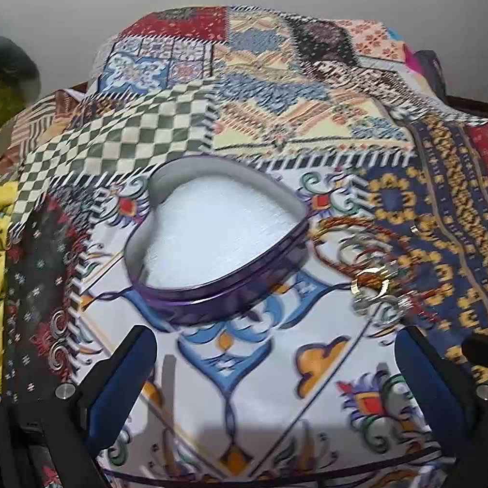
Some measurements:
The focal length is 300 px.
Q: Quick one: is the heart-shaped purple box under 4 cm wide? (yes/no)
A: no
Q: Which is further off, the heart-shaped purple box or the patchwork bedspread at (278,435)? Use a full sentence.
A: Of the heart-shaped purple box and the patchwork bedspread, the one sitting further away is the heart-shaped purple box.
